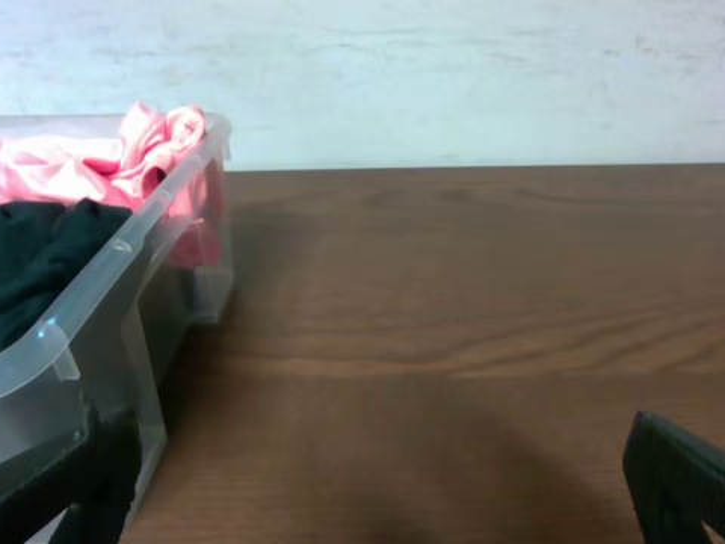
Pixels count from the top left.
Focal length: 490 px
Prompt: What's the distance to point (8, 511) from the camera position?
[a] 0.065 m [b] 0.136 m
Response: a

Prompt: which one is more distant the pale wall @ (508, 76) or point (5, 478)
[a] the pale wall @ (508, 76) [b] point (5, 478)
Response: a

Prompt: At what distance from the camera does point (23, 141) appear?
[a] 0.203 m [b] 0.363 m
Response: b

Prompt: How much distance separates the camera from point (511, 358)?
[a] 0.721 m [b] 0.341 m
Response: b

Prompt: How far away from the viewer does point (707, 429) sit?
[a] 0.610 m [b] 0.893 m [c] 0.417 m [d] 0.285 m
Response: d

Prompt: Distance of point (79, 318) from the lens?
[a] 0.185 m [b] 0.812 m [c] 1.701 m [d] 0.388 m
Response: a

